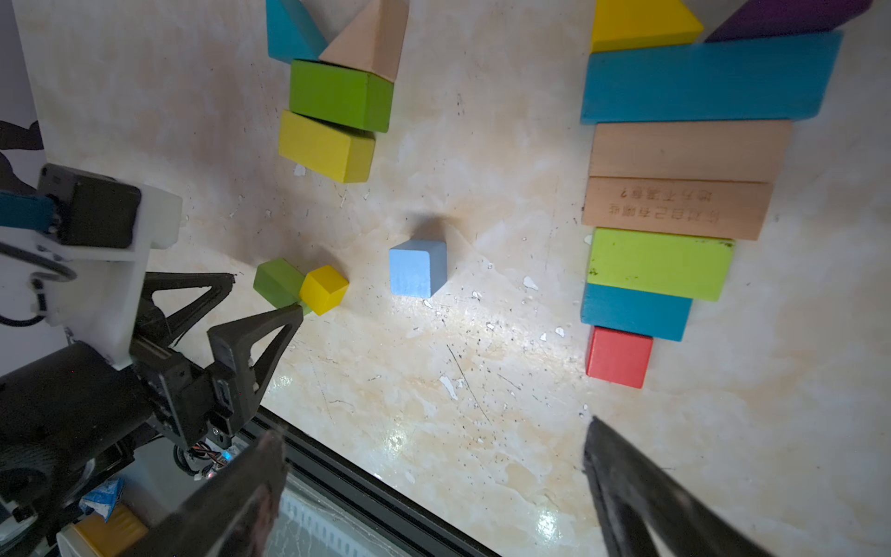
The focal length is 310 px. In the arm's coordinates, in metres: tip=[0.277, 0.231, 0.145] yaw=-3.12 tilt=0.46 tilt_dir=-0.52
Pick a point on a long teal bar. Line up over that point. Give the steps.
Long teal bar: pixel (709, 79)
Where the gripper would land: (515, 304)
Error right in the image ≈ 0.082 m
Error up in the image ≈ 0.116 m
Image right, in the arm's axes = (cos(yaw), sin(yaw)) = (cos(-3.12), sin(-3.12)) = (-1.000, -0.022)
Image up, in the arm's axes = (-sin(yaw), cos(yaw)) = (0.022, -1.000)
Move = error right × image right + error up × image up = 0.082 × (-1.000, -0.022) + 0.116 × (0.022, -1.000) = (-0.079, -0.118) m
Target = tip + move = (0.277, 0.231) + (-0.079, -0.118) = (0.198, 0.113) m
Length of the move = √((-0.079)² + (-0.118)²) = 0.142 m
Lined up before moving (within 0.02 m)? 0.142 ≥ 0.02, so no
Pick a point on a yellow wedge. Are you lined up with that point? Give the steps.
Yellow wedge: pixel (641, 23)
Where the gripper would land: (515, 304)
Error right in the image ≈ 0.051 m
Error up in the image ≈ 0.136 m
Image right, in the arm's axes = (cos(yaw), sin(yaw)) = (cos(-3.12), sin(-3.12)) = (-1.000, -0.022)
Image up, in the arm's axes = (-sin(yaw), cos(yaw)) = (0.022, -1.000)
Move = error right × image right + error up × image up = 0.051 × (-1.000, -0.022) + 0.136 × (0.022, -1.000) = (-0.048, -0.137) m
Target = tip + move = (0.277, 0.231) + (-0.048, -0.137) = (0.229, 0.094) m
Length of the move = √((-0.048)² + (-0.137)²) = 0.145 m
Lined up (within 0.02 m)? 0.145 ≥ 0.02, so no
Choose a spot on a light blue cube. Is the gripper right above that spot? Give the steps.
Light blue cube: pixel (416, 267)
Where the gripper would land: (515, 304)
Error right in the image ≈ -0.059 m
Error up in the image ≈ 0.025 m
Image right, in the arm's axes = (cos(yaw), sin(yaw)) = (cos(-3.12), sin(-3.12)) = (-1.000, -0.022)
Image up, in the arm's axes = (-sin(yaw), cos(yaw)) = (0.022, -1.000)
Move = error right × image right + error up × image up = -0.059 × (-1.000, -0.022) + 0.025 × (0.022, -1.000) = (0.060, -0.024) m
Target = tip + move = (0.277, 0.231) + (0.060, -0.024) = (0.337, 0.207) m
Length of the move = √(0.060² + (-0.024)²) = 0.065 m
Lined up (within 0.02 m)? 0.065 ≥ 0.02, so no
